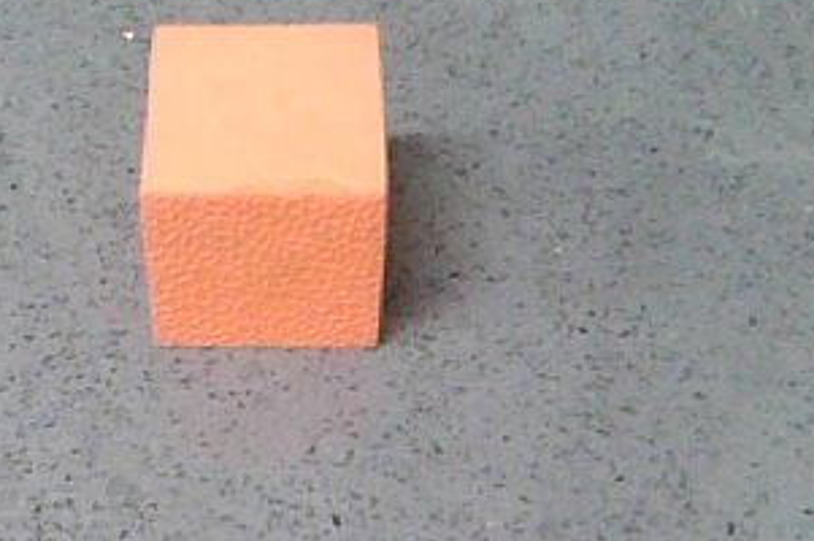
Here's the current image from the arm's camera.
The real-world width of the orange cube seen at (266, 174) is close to 6 cm.
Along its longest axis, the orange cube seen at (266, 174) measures 8 cm.
